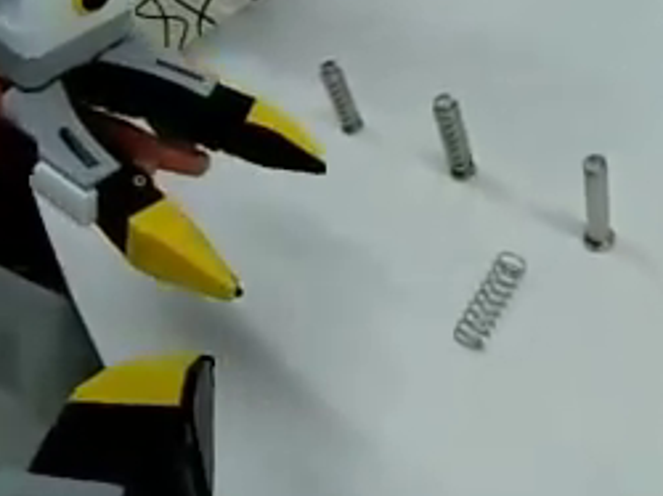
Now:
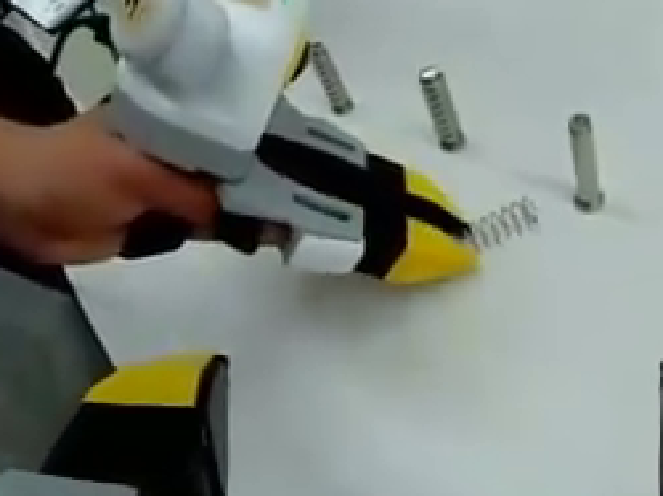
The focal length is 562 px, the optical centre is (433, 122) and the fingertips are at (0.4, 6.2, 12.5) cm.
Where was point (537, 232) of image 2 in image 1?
[546, 268]
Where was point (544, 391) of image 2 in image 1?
[550, 430]
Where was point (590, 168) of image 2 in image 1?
[602, 207]
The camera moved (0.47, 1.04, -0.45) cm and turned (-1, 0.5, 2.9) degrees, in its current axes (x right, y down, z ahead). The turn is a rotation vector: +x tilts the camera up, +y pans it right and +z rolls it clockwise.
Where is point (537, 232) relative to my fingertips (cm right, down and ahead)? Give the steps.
Match in image 1: (546, 268)
Lens distortion: too large to triangulate
Estimated depth: about 29.0 cm
Right of the camera: about 5.5 cm
Down from the camera: about 5.8 cm
From the fingertips = (right, down, depth) - fingertips = (5.5, 5.8, 29.0) - (0.4, 6.2, 12.5) = (5.1, -0.4, 16.5) cm
Between the fingers? no
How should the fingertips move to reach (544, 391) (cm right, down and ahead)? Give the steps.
Match in image 1: (550, 430)
Lens distortion: too large to triangulate
Estimated depth: about 22.1 cm
Right of the camera: about 4.9 cm
Down from the camera: about 11.7 cm
From the fingertips = (right, down, depth) - fingertips = (4.9, 11.7, 22.1) - (0.4, 6.2, 12.5) = (4.5, 5.5, 9.6) cm
Between the fingers? no
